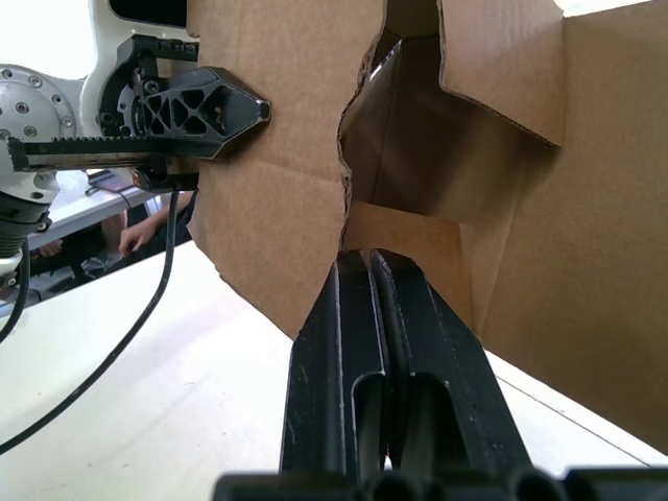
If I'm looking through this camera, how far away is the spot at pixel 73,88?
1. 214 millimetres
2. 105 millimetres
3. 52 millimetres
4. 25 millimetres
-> 1
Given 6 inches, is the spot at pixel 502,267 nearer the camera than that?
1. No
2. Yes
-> 2
